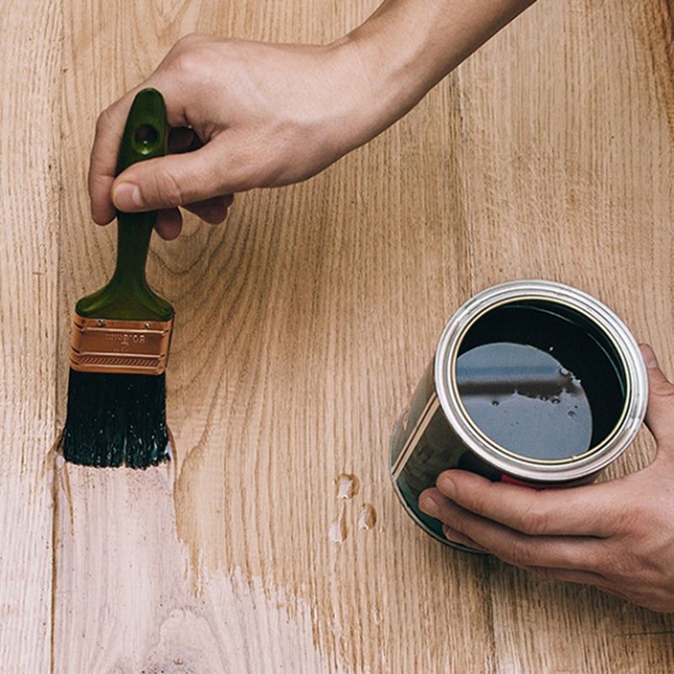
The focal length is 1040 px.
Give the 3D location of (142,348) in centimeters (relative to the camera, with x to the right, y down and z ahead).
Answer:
(-14, 1, 73)

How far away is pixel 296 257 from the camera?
835 mm

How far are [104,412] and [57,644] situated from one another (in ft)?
0.55

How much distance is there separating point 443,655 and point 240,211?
0.38 metres

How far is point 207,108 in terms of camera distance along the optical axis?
0.70 m

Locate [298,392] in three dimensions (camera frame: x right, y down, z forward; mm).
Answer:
(-30, 42, 802)

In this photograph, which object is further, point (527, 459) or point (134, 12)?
point (134, 12)

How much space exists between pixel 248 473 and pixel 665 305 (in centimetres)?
36

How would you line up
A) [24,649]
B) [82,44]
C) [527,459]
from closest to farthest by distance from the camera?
[527,459] < [24,649] < [82,44]

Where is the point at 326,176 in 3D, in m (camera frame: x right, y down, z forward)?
(-0.01, -0.13, 0.85)

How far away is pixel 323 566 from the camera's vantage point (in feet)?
2.53

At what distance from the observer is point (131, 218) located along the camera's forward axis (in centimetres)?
69

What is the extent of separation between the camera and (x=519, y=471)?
2.00 ft

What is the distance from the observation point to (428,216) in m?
0.85

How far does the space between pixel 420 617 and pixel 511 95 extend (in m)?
0.44

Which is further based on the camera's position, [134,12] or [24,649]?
[134,12]

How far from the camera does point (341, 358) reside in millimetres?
813

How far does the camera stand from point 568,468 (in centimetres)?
61

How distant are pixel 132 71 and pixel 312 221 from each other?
196mm

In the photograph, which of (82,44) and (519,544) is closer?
(519,544)

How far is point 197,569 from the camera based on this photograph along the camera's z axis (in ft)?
2.50

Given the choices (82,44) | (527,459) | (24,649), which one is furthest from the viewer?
(82,44)

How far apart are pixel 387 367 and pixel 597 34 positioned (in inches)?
14.1
